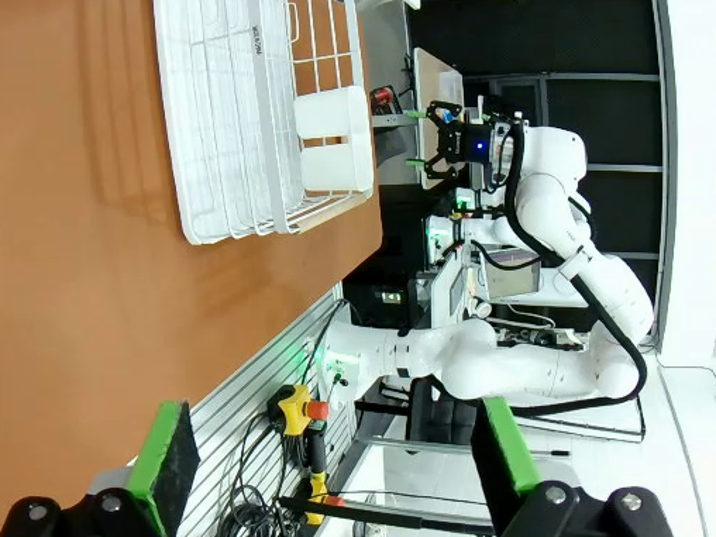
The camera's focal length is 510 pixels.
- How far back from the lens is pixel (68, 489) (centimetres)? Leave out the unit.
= 39.3
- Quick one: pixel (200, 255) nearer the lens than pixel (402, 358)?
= yes
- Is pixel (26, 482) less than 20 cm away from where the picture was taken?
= no
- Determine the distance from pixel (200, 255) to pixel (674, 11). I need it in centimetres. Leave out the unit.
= 361.8
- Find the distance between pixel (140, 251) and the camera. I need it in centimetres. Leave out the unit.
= 51.1
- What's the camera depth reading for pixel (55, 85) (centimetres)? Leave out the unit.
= 39.1
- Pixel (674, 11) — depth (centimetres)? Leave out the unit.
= 271.4
